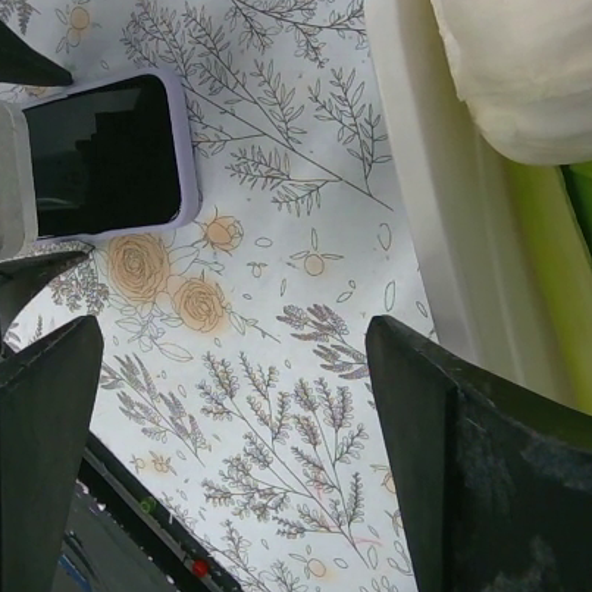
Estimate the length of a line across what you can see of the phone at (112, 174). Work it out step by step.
True size ≈ 7.2 cm
Edges: (101, 82), (120, 229)
Size in pixels = √((120 - 101)² + (229 - 82)²) = 148 px
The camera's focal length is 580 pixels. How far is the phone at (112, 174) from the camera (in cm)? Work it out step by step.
Distance = focal length × true size / size in pixels = 580 × 7.2 / 148 = 28.2 cm
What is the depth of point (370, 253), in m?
0.237
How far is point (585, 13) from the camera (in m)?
0.110
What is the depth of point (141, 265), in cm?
29.7
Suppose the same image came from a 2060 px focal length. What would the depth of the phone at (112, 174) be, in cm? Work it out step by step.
Distance = focal length × true size / size in pixels = 2060 × 7.2 / 148 = 100.2 cm
